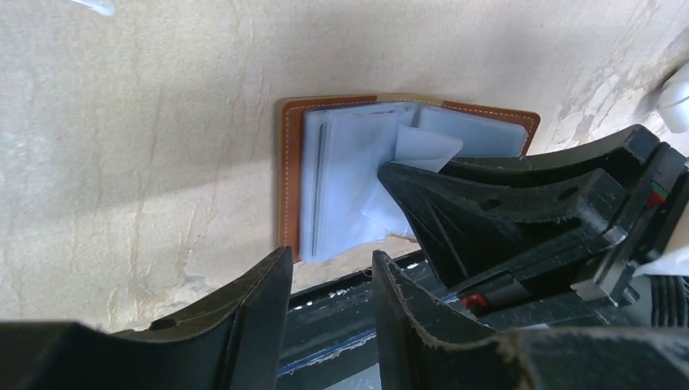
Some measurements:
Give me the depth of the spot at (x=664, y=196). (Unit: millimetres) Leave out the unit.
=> 119
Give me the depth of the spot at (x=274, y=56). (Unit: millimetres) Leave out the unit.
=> 159
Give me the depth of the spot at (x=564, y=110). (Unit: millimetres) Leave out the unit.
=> 297
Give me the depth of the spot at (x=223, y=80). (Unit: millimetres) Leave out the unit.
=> 153
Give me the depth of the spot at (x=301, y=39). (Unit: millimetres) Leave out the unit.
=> 161
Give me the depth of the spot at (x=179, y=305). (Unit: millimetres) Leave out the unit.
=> 199
